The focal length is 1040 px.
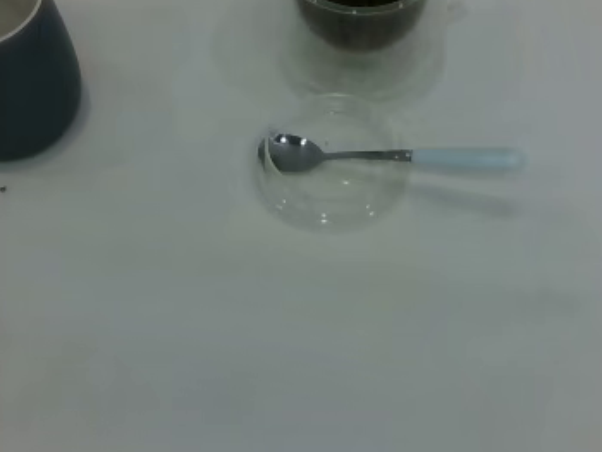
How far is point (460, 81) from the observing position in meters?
0.632

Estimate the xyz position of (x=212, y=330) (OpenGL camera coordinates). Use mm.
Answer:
(-46, -54, -539)

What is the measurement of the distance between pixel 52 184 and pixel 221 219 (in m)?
0.100

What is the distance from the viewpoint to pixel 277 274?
55.8 centimetres

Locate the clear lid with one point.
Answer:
(329,186)

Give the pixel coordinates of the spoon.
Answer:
[396,157]

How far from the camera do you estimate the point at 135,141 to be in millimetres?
611

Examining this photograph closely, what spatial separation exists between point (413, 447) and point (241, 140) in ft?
0.693

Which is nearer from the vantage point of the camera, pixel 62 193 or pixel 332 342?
pixel 332 342

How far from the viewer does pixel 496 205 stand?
1.907 ft

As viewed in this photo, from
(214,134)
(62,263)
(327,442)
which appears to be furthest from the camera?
(214,134)

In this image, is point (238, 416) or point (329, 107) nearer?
point (238, 416)

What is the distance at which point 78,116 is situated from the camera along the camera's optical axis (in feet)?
2.044

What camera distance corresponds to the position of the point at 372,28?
585 mm

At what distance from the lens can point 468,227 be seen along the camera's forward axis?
0.573 meters

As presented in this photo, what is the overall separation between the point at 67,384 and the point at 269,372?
4.01 inches

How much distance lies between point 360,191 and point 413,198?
0.098 feet

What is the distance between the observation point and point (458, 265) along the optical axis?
0.559 m

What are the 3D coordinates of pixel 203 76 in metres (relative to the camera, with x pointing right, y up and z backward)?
(-0.059, 0.091, -0.639)
